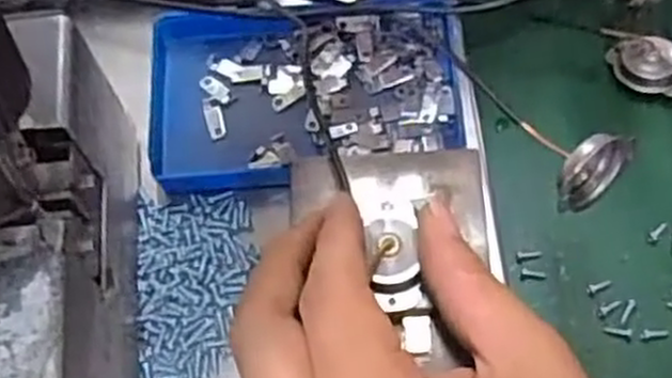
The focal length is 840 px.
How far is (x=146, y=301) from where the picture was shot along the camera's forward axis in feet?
0.953

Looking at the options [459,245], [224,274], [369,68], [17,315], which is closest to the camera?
[17,315]

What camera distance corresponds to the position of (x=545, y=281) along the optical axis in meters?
0.311

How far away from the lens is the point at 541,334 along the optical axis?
22.7 cm

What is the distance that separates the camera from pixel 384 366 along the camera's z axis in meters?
0.204

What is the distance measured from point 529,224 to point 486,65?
0.075 metres

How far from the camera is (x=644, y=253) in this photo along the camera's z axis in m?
0.313

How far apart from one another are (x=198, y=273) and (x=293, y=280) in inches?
2.56

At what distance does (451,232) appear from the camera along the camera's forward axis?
0.251 metres

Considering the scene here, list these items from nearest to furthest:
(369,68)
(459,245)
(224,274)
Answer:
(459,245) < (224,274) < (369,68)

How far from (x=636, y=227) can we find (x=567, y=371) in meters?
0.116

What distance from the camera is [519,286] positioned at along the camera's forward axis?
312mm

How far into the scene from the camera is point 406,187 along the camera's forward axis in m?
0.281

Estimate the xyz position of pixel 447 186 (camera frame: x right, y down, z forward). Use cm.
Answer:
(3.7, -0.1, 27.8)

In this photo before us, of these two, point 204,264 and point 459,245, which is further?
point 204,264

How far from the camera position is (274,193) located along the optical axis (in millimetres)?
309

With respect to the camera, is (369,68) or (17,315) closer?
(17,315)

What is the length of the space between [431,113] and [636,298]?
0.102 metres

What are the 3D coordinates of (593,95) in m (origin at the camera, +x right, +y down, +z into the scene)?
(0.106, -0.038, 0.346)

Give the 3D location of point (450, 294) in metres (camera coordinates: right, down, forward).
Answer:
(0.033, 0.031, 0.242)

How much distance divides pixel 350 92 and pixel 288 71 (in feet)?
0.085

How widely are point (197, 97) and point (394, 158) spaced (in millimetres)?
88
